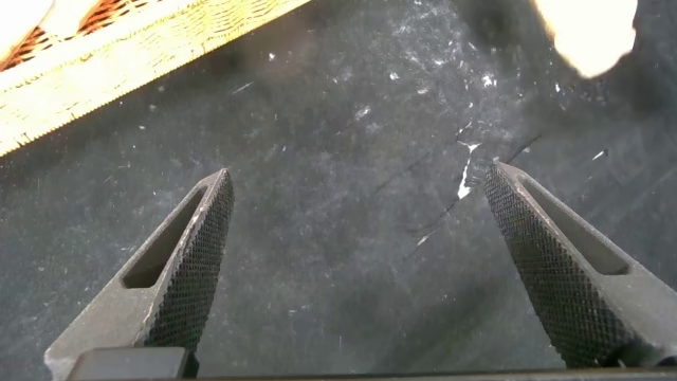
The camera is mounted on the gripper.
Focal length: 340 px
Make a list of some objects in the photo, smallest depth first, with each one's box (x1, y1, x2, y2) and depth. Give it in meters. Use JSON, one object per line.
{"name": "yellow wicker basket", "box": [0, 0, 309, 156], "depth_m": 0.204}
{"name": "white object", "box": [532, 0, 638, 78], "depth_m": 0.350}

